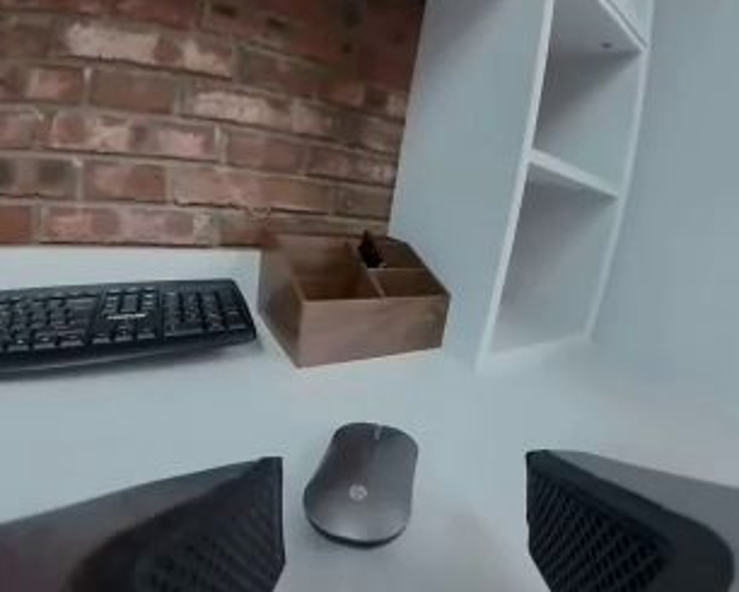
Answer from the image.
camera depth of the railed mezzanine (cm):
not found
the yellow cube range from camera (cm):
no yellow cube in this image
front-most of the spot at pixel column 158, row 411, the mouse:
mouse
